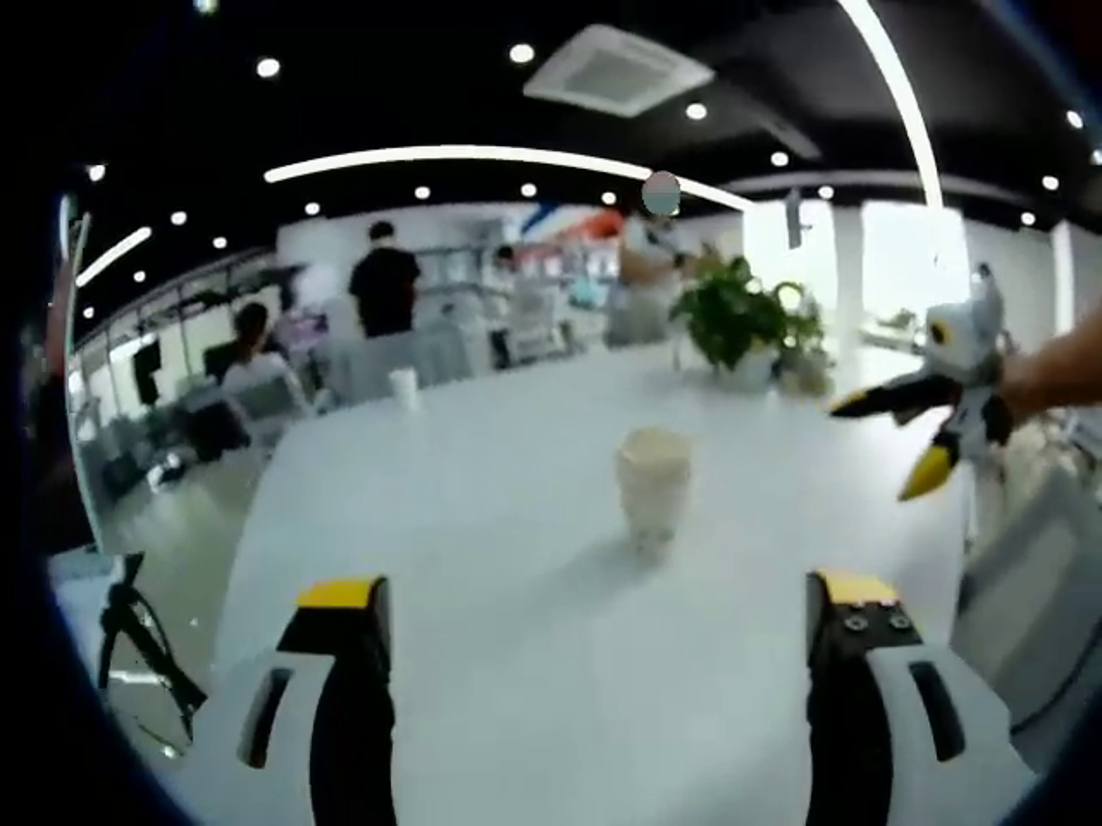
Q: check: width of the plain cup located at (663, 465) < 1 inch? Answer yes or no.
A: no
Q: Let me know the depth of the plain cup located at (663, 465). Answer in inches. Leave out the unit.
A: 12.0
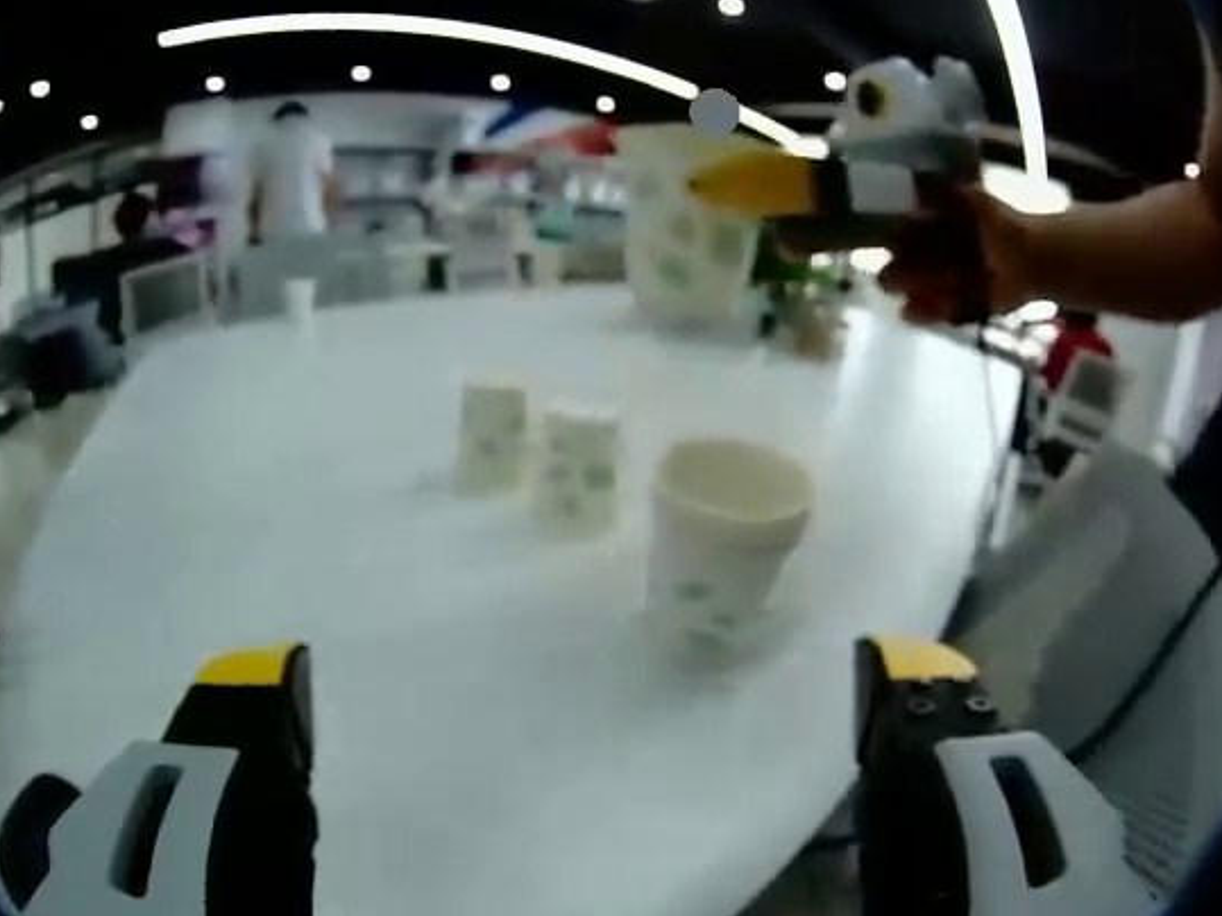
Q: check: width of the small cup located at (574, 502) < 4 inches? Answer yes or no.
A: yes
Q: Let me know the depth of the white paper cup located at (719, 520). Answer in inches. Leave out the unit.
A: 6.9
